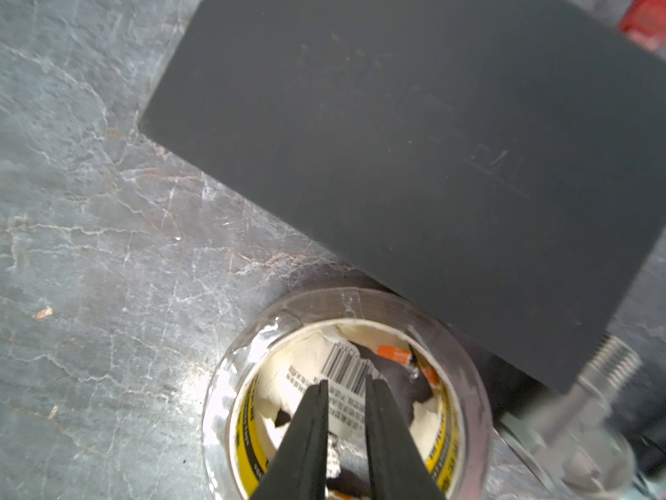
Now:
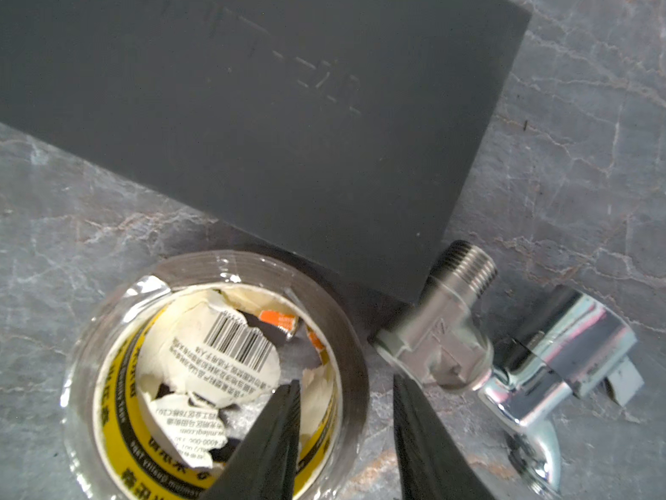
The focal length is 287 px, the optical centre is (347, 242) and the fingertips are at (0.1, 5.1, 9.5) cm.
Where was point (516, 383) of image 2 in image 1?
[656, 493]
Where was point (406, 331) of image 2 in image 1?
[539, 422]
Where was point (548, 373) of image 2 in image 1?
out of view
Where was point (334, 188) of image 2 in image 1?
[492, 266]
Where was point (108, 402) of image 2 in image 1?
[239, 427]
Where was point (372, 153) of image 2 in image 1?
[537, 236]
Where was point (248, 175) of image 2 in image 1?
[408, 241]
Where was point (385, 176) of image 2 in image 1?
[547, 260]
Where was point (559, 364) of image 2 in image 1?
out of view
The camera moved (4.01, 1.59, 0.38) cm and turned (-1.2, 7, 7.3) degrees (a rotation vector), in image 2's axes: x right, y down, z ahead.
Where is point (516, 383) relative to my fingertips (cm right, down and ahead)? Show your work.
In image 1: (656, 493)
Lens distortion: small
Without the rotation = (656, 493) rotated by (1.2, -7, -7.3) degrees = (609, 421)
Shift in x = 609 - 516 = 93 px
Pixels from centre = 609 - 347 = 262 px
Depth = (focal length · move right - pixels from centre · move ahead) / shift = (287 · 4.01 - 262 · 0.38) / 93 = (1150.87 - 99.56) / 93 = 1051.31 / 93 = 11.3 cm
Right of the camera ≈ 6.7 cm
Down from the camera ≈ 5.2 cm
From the fingertips = (right, down, depth) - fingertips = (6.7, 5.2, 11.3) - (0.1, 5.1, 9.5) = (6.6, 0.1, 1.8) cm
Between the fingers? no
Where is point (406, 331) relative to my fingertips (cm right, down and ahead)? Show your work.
In image 1: (539, 422)
Lens distortion: small
Without the rotation = (539, 422) rotated by (1.2, -7, -7.3) degrees = (509, 380)
Shift in x = 509 - 406 = 103 px
Pixels from centre = 509 - 347 = 162 px
Depth = (focal length · move right - pixels from centre · move ahead) / shift = (287 · 4.01 - 162 · 0.38) / 103 = (1150.87 - 61.56) / 103 = 1089.31 / 103 = 10.6 cm
Right of the camera ≈ 2.2 cm
Down from the camera ≈ 3.1 cm
From the fingertips = (right, down, depth) - fingertips = (2.2, 3.1, 10.6) - (0.1, 5.1, 9.5) = (2.1, -2.0, 1.1) cm
Between the fingers? no
